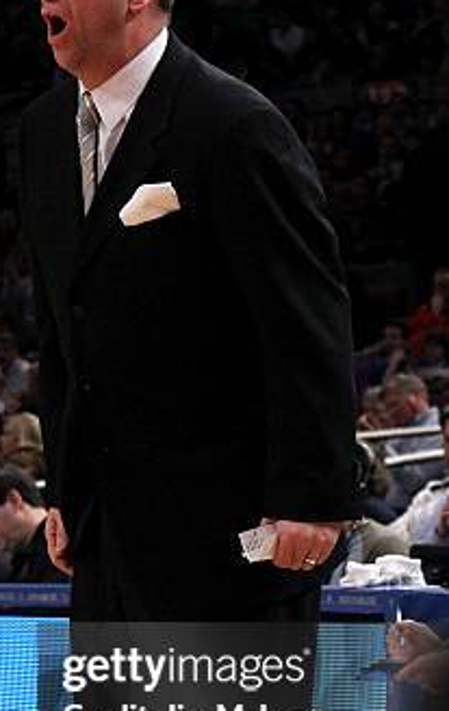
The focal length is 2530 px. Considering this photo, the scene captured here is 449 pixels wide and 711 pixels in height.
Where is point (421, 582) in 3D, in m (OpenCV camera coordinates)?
(0.59, 0.68, 7.52)

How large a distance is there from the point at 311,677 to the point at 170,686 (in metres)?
0.24

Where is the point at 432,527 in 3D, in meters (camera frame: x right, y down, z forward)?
(0.86, 0.71, 10.38)

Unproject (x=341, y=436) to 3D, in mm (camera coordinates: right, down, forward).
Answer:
(186, 129, 4012)

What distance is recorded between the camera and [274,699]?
417cm

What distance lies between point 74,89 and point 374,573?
342 centimetres

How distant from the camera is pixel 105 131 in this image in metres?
4.31

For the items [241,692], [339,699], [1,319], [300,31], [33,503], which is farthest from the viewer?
[300,31]

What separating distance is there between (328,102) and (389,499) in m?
9.86

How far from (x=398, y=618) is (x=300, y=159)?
3.04m

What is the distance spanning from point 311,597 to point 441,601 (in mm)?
2862

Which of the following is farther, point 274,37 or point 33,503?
point 274,37

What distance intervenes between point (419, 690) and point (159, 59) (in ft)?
9.81

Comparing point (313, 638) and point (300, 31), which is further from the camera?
point (300, 31)

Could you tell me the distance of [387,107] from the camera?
62.6 ft

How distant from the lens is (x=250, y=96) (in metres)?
4.21

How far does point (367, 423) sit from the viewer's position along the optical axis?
12487 millimetres

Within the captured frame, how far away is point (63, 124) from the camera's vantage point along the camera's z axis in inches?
173

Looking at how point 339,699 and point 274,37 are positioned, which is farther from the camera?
point 274,37

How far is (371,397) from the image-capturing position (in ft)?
43.2

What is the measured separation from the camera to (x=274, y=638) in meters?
4.13

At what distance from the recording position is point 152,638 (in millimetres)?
4142

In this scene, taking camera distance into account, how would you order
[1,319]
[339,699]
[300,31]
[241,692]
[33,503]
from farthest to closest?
[300,31], [1,319], [33,503], [339,699], [241,692]
